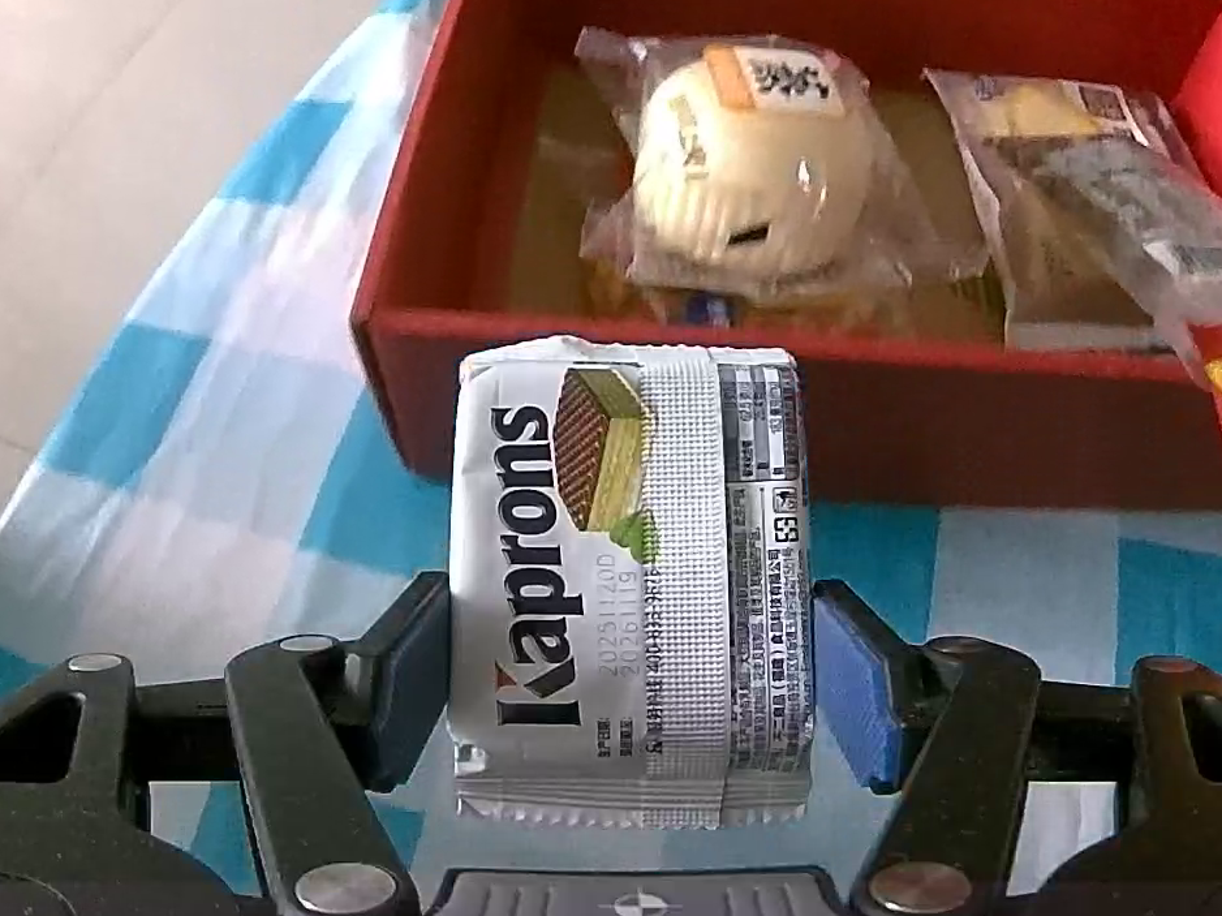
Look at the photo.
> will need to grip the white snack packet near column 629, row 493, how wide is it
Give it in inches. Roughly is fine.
approximately 2 in
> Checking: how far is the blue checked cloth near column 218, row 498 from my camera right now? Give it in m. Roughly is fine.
approximately 0.25 m
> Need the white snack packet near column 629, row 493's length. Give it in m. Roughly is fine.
approximately 0.07 m
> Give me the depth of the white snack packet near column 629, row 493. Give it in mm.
approximately 146 mm
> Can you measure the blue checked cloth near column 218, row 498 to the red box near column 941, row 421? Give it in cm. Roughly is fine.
approximately 19 cm
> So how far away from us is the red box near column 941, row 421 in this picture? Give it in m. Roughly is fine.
approximately 0.22 m
